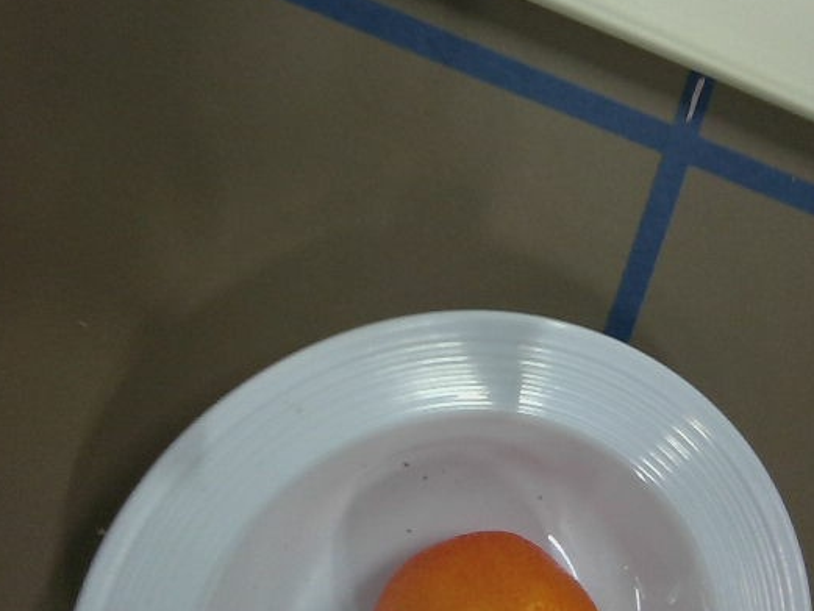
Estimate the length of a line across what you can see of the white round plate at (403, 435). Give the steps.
Physical size ~ 17.2 cm
Opposite edges: (146, 475), (767, 475)
Size in the image = 767 - 146 = 621 px
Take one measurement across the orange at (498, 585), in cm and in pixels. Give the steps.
Physical size ~ 5.4 cm
Opposite edges: (388, 585), (580, 585)
Size in the image = 580 - 388 = 192 px
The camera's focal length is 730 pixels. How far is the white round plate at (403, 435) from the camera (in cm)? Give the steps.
Depth = focal length * physical size / size in the image = 730 * 17.2 / 621 = 20.2 cm
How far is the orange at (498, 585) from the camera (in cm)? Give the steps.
Depth = focal length * physical size / size in the image = 730 * 5.4 / 192 = 20.5 cm
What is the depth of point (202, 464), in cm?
18.5
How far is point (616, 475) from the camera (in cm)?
21.3
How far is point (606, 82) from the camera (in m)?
0.23
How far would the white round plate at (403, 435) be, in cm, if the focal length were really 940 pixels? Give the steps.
Depth = focal length * physical size / size in the image = 940 * 17.2 / 621 = 26.0 cm
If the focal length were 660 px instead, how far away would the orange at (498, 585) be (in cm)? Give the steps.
Depth = focal length * physical size / size in the image = 660 * 5.4 / 192 = 18.6 cm
